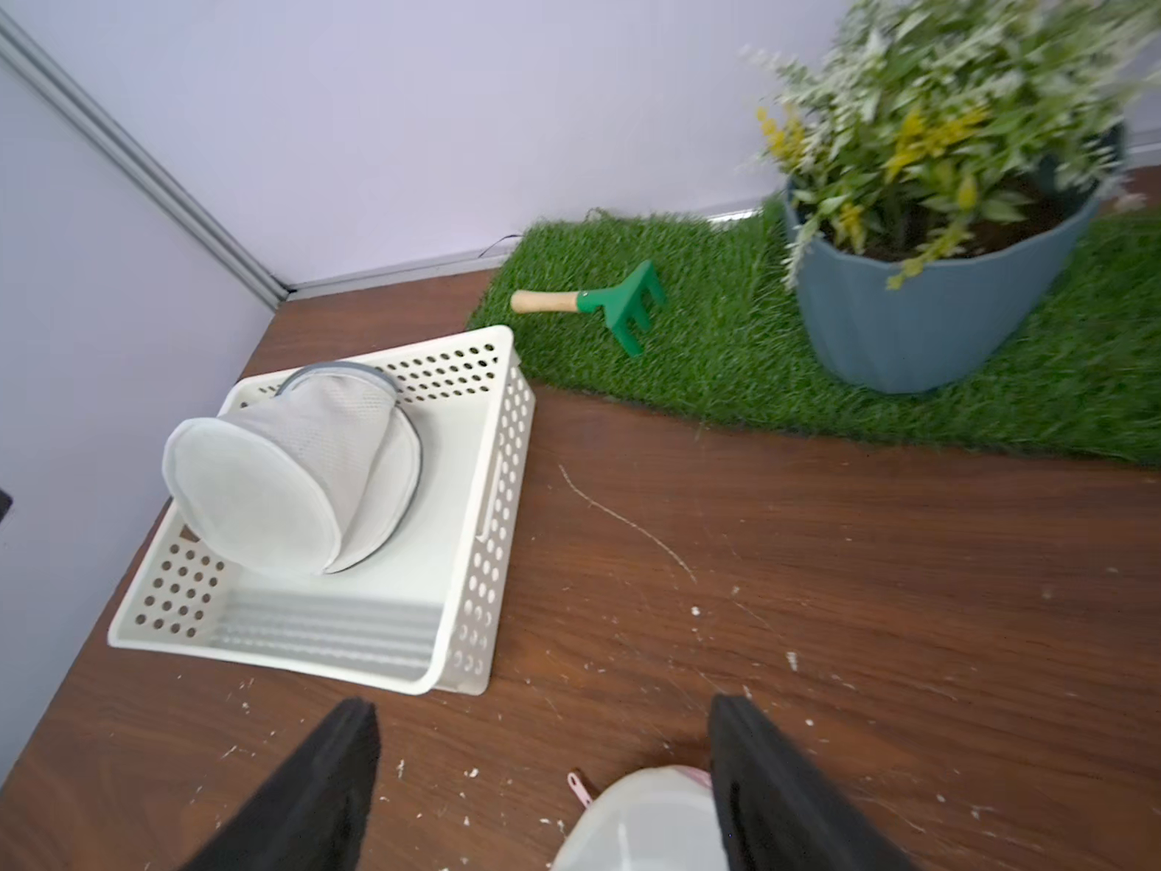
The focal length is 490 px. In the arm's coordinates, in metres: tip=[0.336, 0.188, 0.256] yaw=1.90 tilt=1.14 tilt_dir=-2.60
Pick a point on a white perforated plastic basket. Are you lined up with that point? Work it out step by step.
White perforated plastic basket: pixel (392, 625)
Going straight down, the gripper lands at: (689, 793)
Offset right in the image ~ -0.223 m
Offset up in the image ~ 0.112 m
Image right, in the arm's axes = (cos(yaw), sin(yaw)) = (cos(1.90), sin(1.90)) = (-0.323, 0.946)
Image up, in the arm's axes = (-sin(yaw), cos(yaw)) = (-0.946, -0.323)
Move = offset right * image right + offset up * image up = -0.223 * (-0.323, 0.946) + 0.112 * (-0.946, -0.323) = (-0.034, -0.247) m
New position = tip + move = (0.336, 0.188) + (-0.034, -0.247) = (0.302, -0.059) m
Distance to move = sqrt((-0.034)**2 + (-0.247)**2) = 0.249 m
Lined up (within 0.02 m)? 0.249 >= 0.02, so no
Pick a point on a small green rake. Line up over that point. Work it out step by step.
Small green rake: pixel (623, 305)
Going straight down, the gripper lands at: (689, 793)
Offset right in the image ~ 0.007 m (as if seen from straight overhead; perspective puts the point's pixel left of the landing spot)
Offset up in the image ~ 0.319 m
Image right, in the arm's axes = (cos(yaw), sin(yaw)) = (cos(1.90), sin(1.90)) = (-0.323, 0.946)
Image up, in the arm's axes = (-sin(yaw), cos(yaw)) = (-0.946, -0.323)
Move = offset right * image right + offset up * image up = 0.007 * (-0.323, 0.946) + 0.319 * (-0.946, -0.323) = (-0.304, -0.096) m
New position = tip + move = (0.336, 0.188) + (-0.304, -0.096) = (0.032, 0.092) m
Distance to move = sqrt((-0.304)**2 + (-0.096)**2) = 0.319 m
Lined up already (within 0.02 m)? 0.319 >= 0.02, so no
